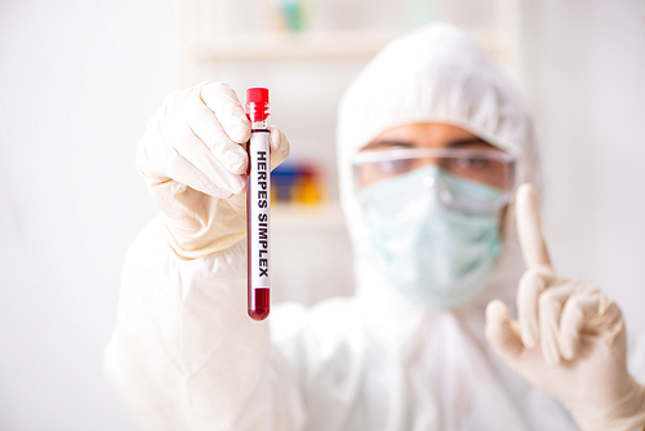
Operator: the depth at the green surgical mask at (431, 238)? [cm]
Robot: 69.4cm
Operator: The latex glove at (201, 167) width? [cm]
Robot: 9.8cm
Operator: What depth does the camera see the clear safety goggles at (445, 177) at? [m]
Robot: 0.704m
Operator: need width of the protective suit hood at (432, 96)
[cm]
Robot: 20.9cm
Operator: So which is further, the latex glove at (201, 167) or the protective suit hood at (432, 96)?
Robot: the protective suit hood
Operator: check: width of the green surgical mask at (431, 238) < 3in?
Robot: no
